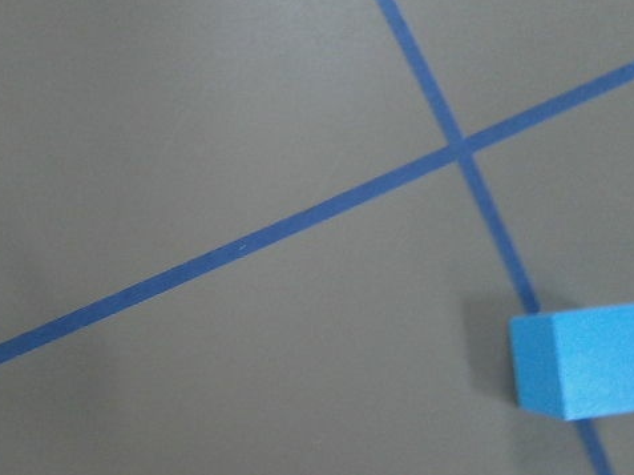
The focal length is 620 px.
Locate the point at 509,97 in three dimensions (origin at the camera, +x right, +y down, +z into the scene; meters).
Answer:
(0.109, -0.079, 0.363)

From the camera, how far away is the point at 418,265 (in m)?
0.344

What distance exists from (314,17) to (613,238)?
0.689 feet

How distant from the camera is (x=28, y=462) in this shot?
305 millimetres

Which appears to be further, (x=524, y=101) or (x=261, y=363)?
(x=524, y=101)

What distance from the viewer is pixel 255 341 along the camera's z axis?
328 mm

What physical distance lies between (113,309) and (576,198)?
0.264m

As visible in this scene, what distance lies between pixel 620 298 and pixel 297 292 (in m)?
0.181

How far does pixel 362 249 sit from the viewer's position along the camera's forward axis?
1.120 feet

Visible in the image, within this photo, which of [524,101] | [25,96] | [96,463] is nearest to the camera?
[96,463]

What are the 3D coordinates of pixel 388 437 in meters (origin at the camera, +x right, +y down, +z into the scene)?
(0.038, 0.107, 0.329)

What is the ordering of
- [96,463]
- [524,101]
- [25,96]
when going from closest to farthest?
[96,463]
[25,96]
[524,101]

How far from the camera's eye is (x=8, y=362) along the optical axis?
31.1cm

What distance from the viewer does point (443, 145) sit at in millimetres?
355

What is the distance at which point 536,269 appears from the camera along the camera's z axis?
0.351m

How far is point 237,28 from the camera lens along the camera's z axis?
0.350 metres

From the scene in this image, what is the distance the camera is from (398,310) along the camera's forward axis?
13.35 inches

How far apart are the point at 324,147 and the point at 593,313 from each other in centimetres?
16.1

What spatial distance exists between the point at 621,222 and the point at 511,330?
9.0 centimetres

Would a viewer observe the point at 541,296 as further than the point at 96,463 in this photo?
Yes

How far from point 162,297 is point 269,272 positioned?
5.9 centimetres

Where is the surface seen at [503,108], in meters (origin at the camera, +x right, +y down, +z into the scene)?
(0.105, -0.073, 0.362)
